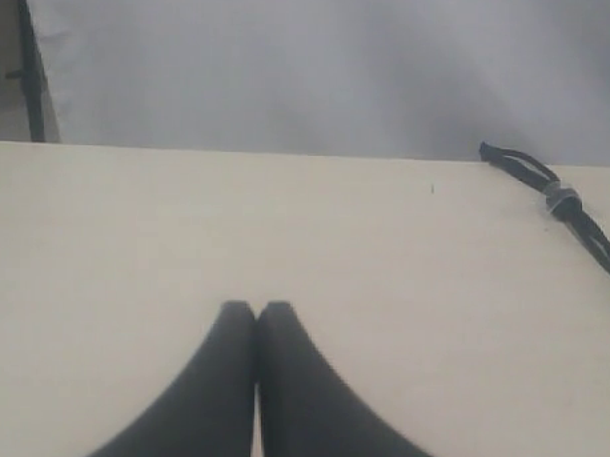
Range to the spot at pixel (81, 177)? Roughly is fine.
about 59 cm
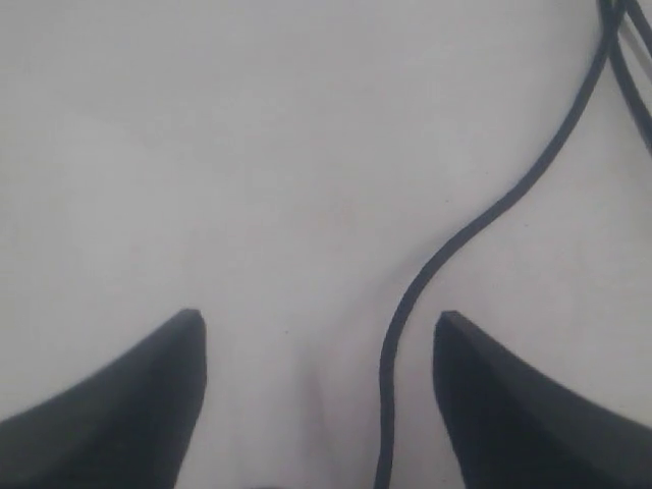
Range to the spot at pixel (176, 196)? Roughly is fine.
about 30 cm
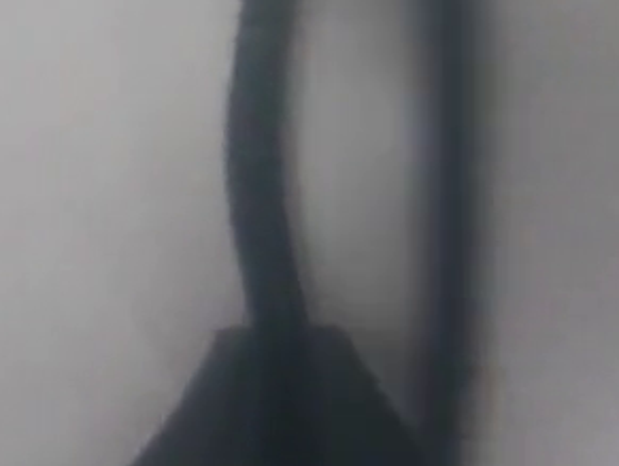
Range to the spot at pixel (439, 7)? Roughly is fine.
about 11 cm
